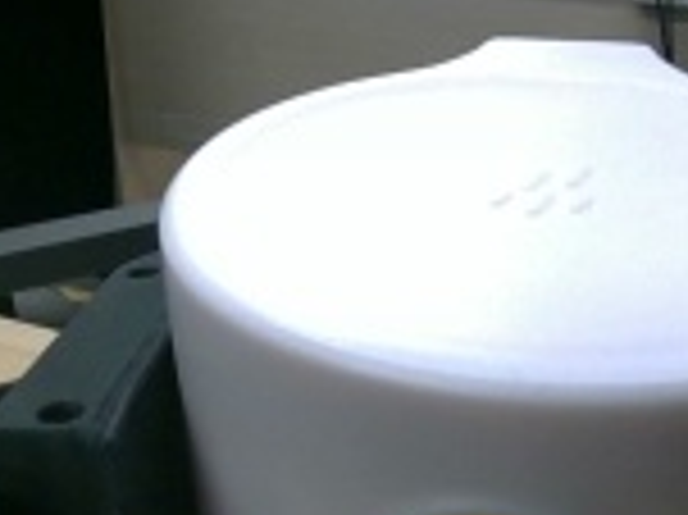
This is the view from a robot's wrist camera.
Operator: What's the depth of pixel (435, 157) in this frame?
Robot: 3.3 in
Operator: Please determine whether pixel (366, 503) is closer to the camera than pixel (79, 11). Answer yes or no.
Robot: Yes
Operator: How much distance separates the camera from pixel (644, 175)?
Robot: 3.1 in
Operator: Which of the two, pixel (239, 202) or pixel (143, 134), is further from the camera?
Robot: Pixel (143, 134)
Operator: what depth is pixel (293, 426) at
Robot: 2.7 in
